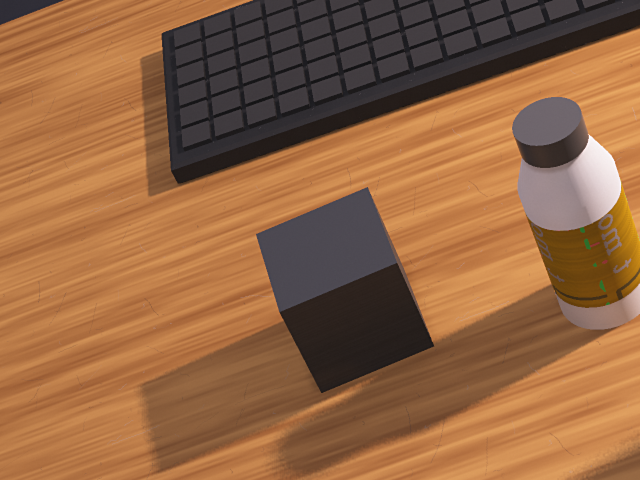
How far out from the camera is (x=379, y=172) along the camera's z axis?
0.970 m

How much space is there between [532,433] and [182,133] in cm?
30.6

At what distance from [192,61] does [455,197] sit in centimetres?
21.0

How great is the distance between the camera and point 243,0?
3.697ft

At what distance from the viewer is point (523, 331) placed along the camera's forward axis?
33.71 inches

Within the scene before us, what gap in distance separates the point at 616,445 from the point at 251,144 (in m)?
0.303

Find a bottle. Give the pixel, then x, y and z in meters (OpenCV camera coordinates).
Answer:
[578,215], at (0.110, -0.010, 0.793)

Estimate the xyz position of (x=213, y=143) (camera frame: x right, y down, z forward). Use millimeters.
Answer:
(-58, -52, 1013)

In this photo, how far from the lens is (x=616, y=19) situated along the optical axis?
3.203 feet

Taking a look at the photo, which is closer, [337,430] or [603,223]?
[603,223]

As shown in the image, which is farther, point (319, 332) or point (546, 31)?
point (546, 31)

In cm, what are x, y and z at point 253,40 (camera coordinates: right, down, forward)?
(-3.8, -11.4, 106.5)

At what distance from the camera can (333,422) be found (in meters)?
0.856

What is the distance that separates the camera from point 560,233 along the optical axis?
80.1 centimetres

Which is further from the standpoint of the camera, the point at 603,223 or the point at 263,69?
the point at 263,69

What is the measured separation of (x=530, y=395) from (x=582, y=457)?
0.149 ft

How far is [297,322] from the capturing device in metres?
0.841

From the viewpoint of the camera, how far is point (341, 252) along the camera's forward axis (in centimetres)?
84.9
